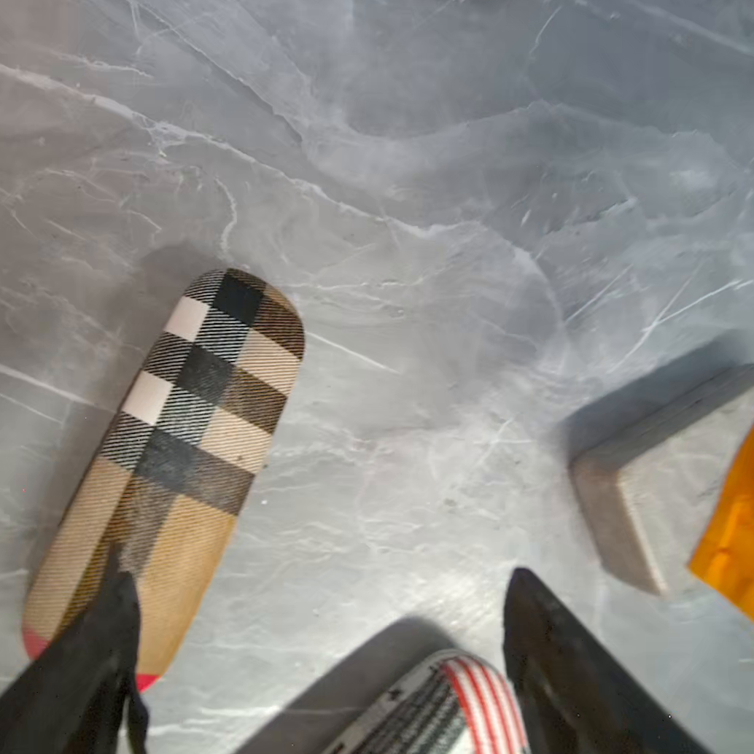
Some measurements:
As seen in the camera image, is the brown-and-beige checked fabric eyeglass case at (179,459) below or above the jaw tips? above
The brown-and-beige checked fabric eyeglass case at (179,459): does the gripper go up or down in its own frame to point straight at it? down
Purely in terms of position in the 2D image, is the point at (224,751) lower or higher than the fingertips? lower
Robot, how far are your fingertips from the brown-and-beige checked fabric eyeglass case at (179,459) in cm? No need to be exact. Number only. 11
